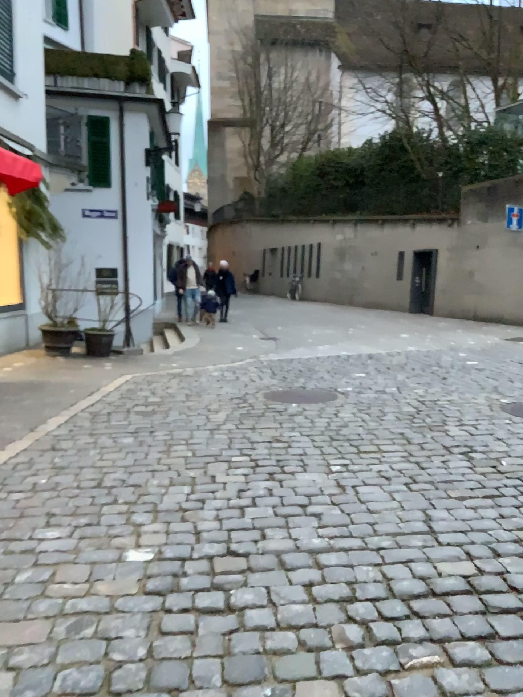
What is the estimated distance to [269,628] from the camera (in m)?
2.07

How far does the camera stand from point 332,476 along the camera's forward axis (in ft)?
11.7

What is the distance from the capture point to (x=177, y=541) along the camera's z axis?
2.71 m

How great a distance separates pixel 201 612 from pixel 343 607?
1.74 feet

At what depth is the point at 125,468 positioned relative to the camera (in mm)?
3699

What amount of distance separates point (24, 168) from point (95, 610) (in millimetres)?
2539

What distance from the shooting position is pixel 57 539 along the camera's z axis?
2.73 m

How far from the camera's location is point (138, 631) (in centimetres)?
206

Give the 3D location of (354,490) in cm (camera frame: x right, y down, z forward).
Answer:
(54, 85, 334)

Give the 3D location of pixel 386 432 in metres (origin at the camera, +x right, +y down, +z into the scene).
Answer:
(0.97, 0.70, 4.47)

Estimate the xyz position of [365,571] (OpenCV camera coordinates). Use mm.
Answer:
(437, 966, 2439)

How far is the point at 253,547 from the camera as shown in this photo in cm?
266

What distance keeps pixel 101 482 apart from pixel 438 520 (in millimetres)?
1917

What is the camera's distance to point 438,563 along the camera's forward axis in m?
2.50

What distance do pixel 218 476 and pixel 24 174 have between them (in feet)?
7.05

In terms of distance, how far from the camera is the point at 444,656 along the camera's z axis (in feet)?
6.34

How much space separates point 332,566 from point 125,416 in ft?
9.34
